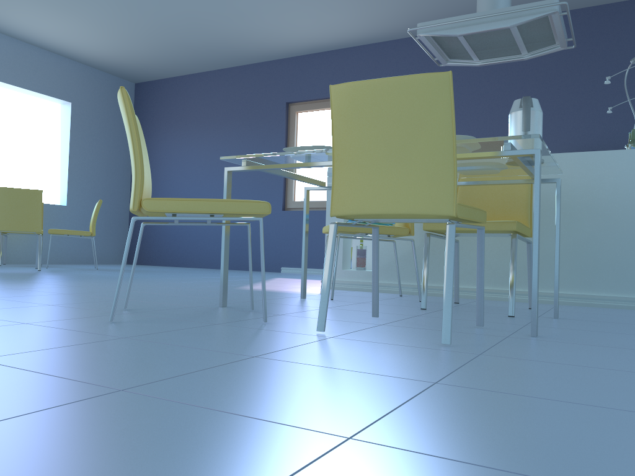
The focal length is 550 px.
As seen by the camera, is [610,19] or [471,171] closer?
[471,171]

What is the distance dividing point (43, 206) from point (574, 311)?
218 inches

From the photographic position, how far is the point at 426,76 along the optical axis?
1.41 meters

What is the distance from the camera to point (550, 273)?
114 inches

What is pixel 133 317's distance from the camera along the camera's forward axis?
68.6 inches

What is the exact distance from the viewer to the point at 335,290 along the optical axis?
339 cm

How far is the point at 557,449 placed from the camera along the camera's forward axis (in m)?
0.64

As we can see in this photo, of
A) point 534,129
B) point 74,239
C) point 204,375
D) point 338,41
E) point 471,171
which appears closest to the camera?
point 204,375

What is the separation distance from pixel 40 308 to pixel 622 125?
4.70 meters

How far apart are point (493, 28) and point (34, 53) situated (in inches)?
211

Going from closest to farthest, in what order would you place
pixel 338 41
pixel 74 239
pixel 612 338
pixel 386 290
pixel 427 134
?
pixel 427 134 < pixel 612 338 < pixel 386 290 < pixel 338 41 < pixel 74 239

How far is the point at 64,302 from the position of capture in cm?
213

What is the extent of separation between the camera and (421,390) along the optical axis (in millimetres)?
909

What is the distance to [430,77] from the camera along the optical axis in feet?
4.63

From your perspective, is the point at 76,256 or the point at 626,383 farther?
the point at 76,256

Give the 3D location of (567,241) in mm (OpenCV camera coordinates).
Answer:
(1304, 18, 2874)

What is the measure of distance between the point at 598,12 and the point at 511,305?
3905 millimetres

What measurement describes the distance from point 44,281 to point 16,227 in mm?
1579

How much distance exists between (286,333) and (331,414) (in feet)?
2.52

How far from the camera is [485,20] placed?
10.3 feet

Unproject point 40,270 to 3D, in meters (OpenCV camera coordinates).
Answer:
(-2.38, 0.28, 4.73)

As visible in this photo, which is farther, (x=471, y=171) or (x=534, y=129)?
(x=471, y=171)

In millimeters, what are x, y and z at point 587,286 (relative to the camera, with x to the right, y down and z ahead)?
(1384, 246, 2819)
